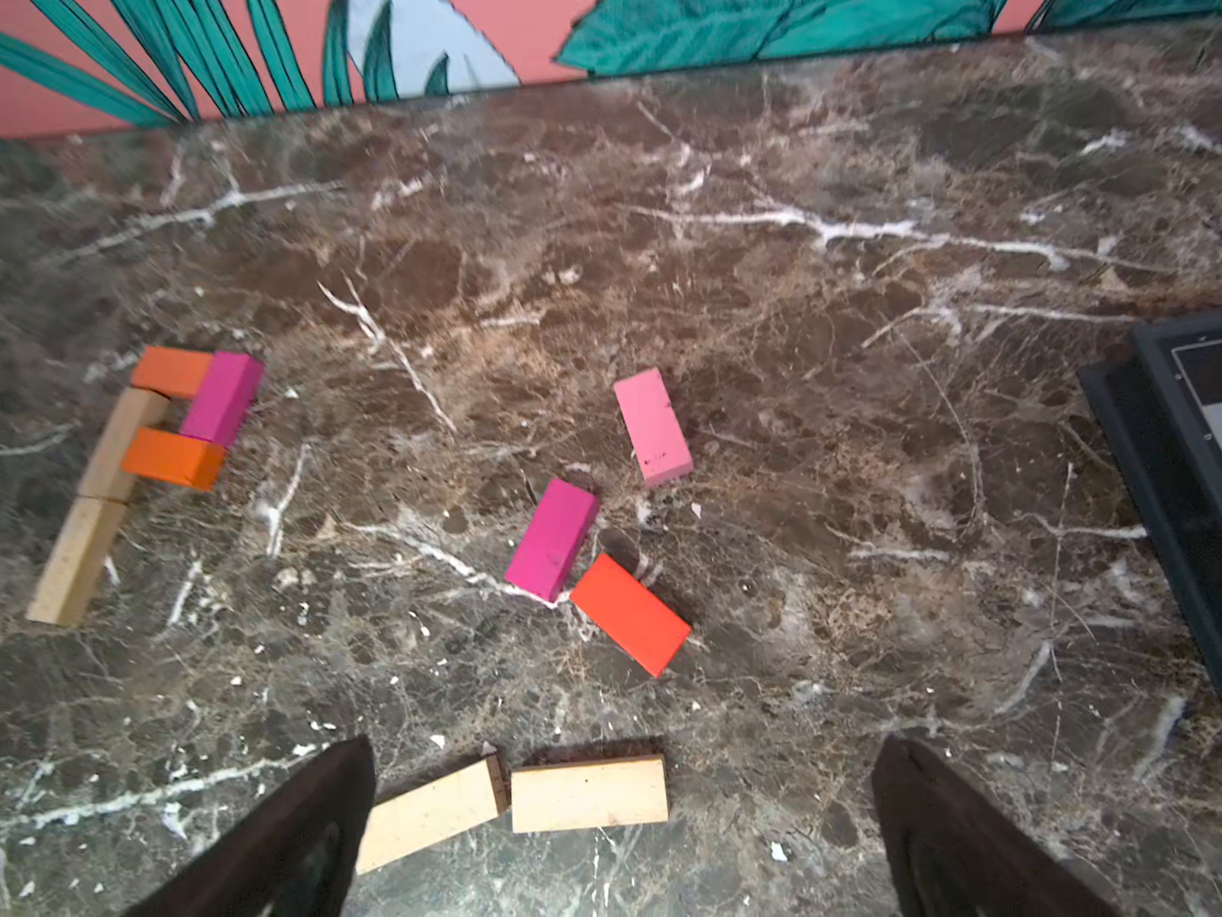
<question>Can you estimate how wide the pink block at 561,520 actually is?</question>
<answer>3.1 cm.</answer>
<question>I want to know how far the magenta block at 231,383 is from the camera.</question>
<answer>35.2 cm.</answer>
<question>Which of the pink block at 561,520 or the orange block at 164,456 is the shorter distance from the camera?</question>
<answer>The pink block.</answer>
